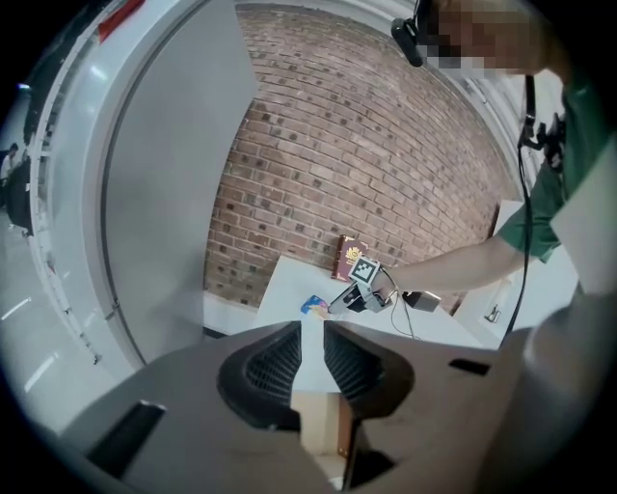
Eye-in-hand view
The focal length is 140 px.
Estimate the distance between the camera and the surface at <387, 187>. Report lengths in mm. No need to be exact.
699 millimetres
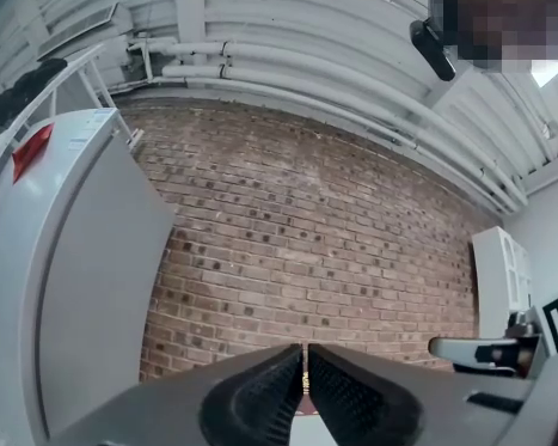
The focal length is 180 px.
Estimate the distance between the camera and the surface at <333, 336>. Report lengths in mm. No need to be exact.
717 millimetres
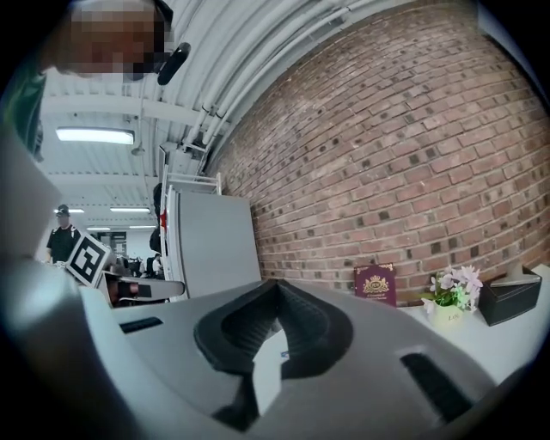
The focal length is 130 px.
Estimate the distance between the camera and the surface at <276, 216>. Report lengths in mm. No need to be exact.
878 millimetres
